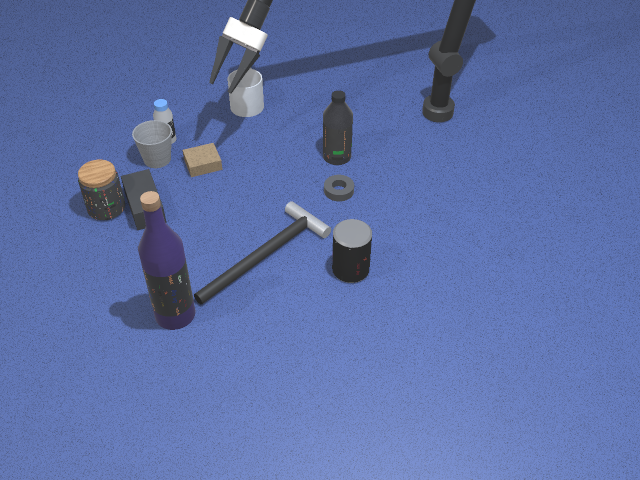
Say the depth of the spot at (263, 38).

It's about 5.1 feet away.

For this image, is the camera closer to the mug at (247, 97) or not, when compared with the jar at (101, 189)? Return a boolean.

false

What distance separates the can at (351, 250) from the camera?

Its depth is about 4.6 feet.

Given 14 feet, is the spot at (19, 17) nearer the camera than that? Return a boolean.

true

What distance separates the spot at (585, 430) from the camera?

I'd estimate 4.1 feet.

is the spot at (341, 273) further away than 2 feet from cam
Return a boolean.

true

